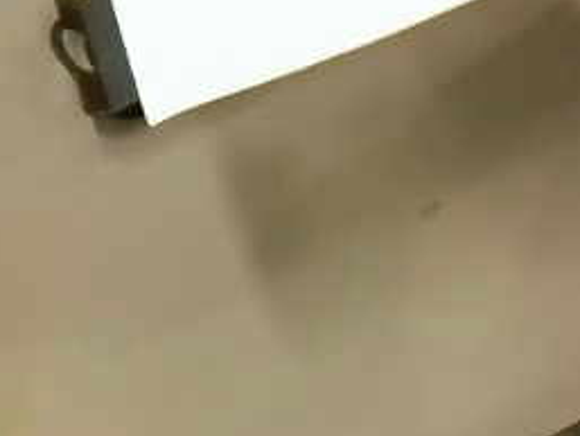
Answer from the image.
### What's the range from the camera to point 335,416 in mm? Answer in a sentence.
Point 335,416 sits about 478 mm away.

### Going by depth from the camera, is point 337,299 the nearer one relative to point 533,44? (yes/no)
yes

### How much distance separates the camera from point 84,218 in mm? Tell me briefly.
Estimated at 652 mm.

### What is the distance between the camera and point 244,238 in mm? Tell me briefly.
588 mm or so.

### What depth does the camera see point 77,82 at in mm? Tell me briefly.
732 mm, roughly.

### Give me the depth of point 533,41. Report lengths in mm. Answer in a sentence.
I'd say 636 mm.

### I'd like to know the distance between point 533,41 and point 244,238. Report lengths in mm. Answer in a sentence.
I get 284 mm.

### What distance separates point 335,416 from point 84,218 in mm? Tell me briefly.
Around 287 mm.

